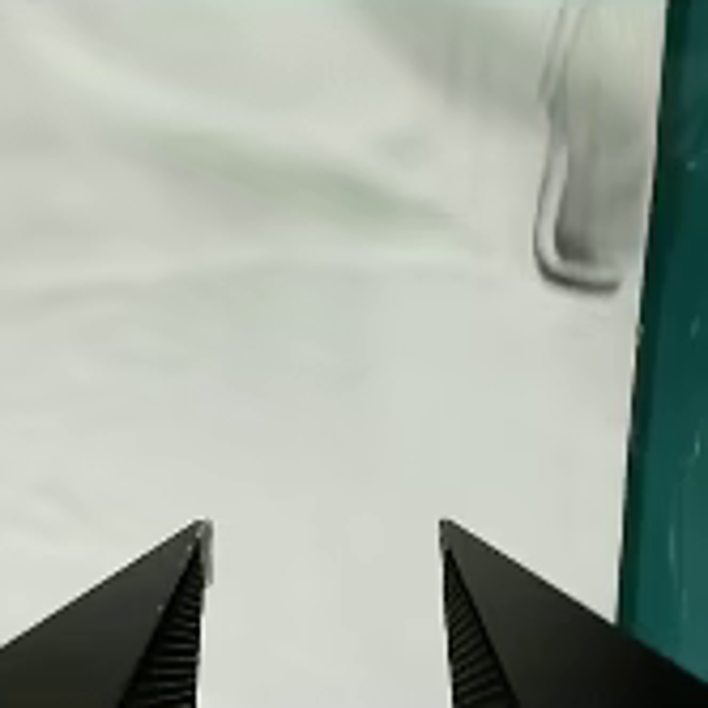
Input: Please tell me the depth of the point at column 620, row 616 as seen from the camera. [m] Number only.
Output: 0.277
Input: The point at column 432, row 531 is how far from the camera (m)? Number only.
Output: 0.276
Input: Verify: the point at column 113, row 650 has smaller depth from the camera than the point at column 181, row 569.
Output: Yes
